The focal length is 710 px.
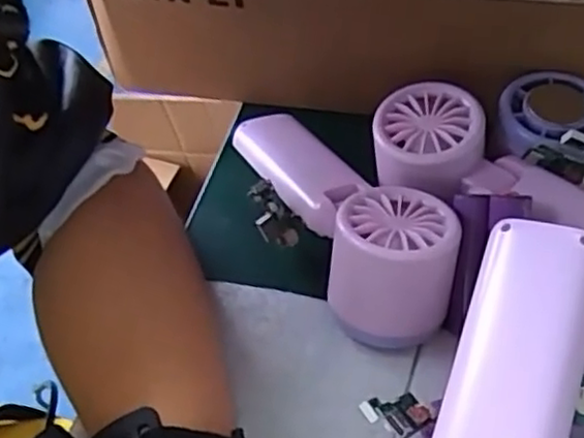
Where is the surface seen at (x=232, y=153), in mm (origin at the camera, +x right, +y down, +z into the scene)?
(-35, -38, 415)

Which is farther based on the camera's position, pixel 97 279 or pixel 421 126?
pixel 421 126

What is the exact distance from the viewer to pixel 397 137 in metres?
0.35

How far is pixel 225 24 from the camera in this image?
0.40 meters

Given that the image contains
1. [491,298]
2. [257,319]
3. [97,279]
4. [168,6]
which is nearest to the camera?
[491,298]

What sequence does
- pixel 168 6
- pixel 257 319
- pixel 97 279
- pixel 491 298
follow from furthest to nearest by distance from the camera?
pixel 168 6 → pixel 257 319 → pixel 97 279 → pixel 491 298

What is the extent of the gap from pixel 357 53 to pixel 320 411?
0.19 meters

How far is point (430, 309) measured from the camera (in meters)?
0.31

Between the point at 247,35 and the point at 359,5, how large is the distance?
0.243 ft

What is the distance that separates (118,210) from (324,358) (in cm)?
11.6

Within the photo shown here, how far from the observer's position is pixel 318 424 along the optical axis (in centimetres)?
30.6

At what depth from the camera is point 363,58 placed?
390 millimetres

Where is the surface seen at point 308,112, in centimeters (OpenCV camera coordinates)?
(1.0, -6.6, 44.0)

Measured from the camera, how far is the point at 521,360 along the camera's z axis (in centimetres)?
24.9

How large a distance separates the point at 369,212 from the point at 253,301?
0.08m

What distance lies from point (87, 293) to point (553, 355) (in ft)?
0.61

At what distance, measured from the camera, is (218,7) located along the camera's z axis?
385 mm

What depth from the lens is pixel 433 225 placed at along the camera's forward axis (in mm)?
307

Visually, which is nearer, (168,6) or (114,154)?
(114,154)

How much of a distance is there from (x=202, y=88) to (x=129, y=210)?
143mm

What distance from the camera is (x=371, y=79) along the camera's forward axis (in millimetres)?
402

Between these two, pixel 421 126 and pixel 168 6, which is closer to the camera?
pixel 421 126

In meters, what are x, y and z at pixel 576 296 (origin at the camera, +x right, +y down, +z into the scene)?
(0.100, 0.027, 0.248)
